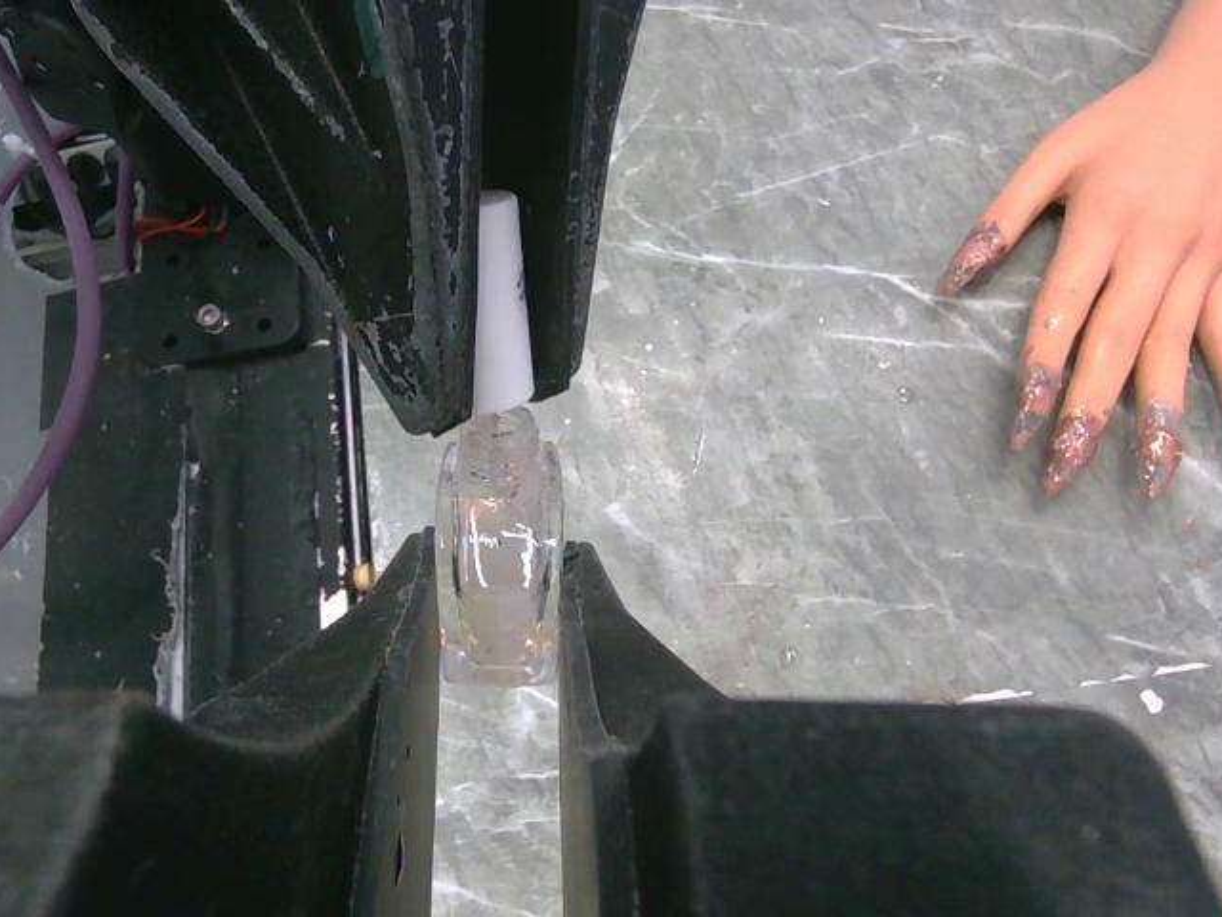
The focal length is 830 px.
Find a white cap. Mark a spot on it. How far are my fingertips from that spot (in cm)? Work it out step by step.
Where the fingertips would meet: at (507, 559), depth: about 14.9 cm
White cap: at (505, 377), depth: about 12.2 cm
Ahead = object depth - fingertip depth = 12.2 - 14.9 = -2.7 cm
Right of the fingertips: about 0.1 cm
Down from the fingertips: about -3.0 cm
Total distance = sqrt(ahead^2 + right^2 + down^2) = sqrt((-2.7)^2 + 0.1^2 + (-3.0)^2) = 4.0 cm
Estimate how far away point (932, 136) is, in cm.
35.0
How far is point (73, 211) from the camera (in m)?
0.319
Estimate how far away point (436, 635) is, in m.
0.097
